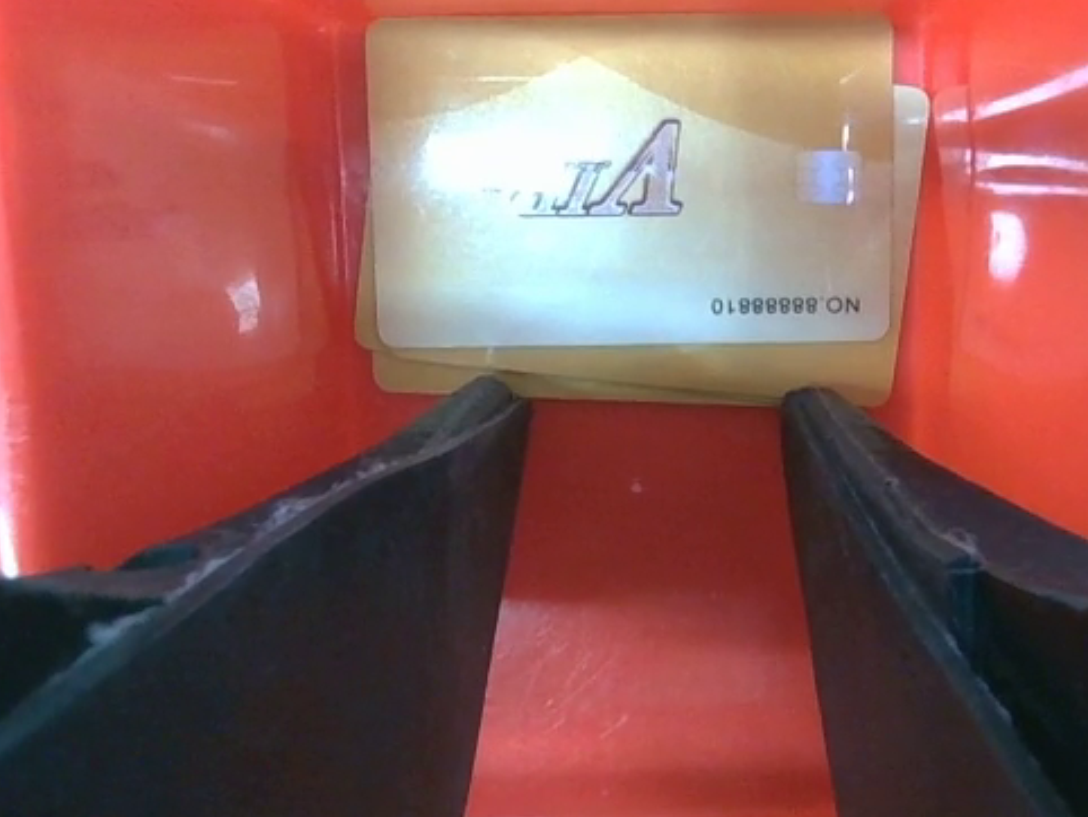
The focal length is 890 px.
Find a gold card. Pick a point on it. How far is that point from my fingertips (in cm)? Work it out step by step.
Where the fingertips would meet: pixel (647, 404), depth ≈ 14.9 cm
Gold card: pixel (676, 177), depth ≈ 14.4 cm
Forward = object depth − fingertip depth = 14.4 − 14.9 = -0.5 cm
Right of the fingertips ≈ 0.5 cm
Down from the fingertips ≈ -3.8 cm
Straight-line distance = √(forward² + right² + down²) = √((-0.5)² + 0.5² + (-3.8)²) = 3.9 cm
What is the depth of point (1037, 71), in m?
0.12
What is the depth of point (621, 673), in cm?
15.4
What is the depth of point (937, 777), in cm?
8.6
